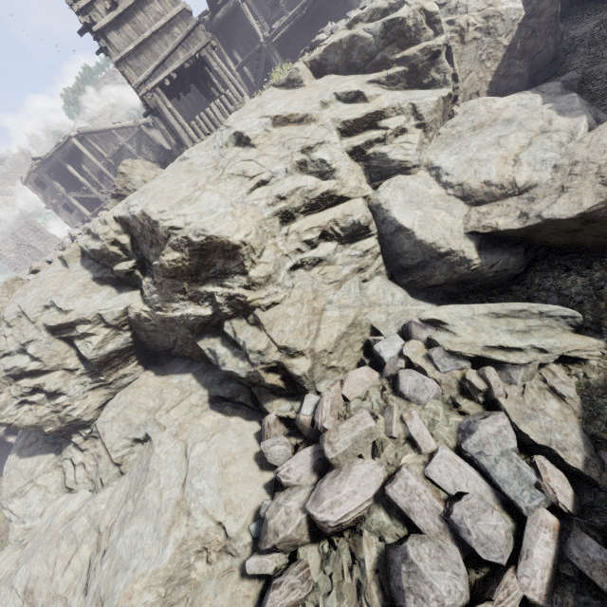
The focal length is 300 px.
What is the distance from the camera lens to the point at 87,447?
30.7 feet

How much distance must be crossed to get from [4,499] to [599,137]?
18477 millimetres

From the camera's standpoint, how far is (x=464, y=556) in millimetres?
3955

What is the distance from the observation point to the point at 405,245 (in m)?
7.24

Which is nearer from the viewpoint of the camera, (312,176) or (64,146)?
(312,176)

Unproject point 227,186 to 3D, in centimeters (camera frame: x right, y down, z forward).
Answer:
(-186, -285, 738)

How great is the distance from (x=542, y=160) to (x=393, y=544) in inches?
300

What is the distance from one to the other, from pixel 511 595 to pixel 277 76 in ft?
52.6

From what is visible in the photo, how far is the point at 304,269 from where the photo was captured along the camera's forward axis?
7.40 meters

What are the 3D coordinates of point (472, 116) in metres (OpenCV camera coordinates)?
(5.27, -5.83, 9.45)

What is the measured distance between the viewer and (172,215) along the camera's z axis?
6488 mm

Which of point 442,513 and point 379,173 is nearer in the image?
point 442,513

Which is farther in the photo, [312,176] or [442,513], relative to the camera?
[312,176]

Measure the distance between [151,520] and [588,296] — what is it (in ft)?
31.9

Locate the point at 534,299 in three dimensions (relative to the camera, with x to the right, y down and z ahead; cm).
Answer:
(479, -9, 629)

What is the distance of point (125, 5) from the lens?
11.5 m

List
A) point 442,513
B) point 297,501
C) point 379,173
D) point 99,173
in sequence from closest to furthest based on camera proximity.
point 442,513 → point 297,501 → point 379,173 → point 99,173

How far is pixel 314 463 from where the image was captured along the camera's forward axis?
5.58 meters

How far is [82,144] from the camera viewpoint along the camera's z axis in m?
29.0

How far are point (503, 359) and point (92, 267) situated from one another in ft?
33.4

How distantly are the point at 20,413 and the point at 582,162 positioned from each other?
1487 centimetres

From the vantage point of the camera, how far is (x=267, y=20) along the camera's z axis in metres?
18.2

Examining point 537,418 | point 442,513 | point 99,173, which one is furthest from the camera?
point 99,173
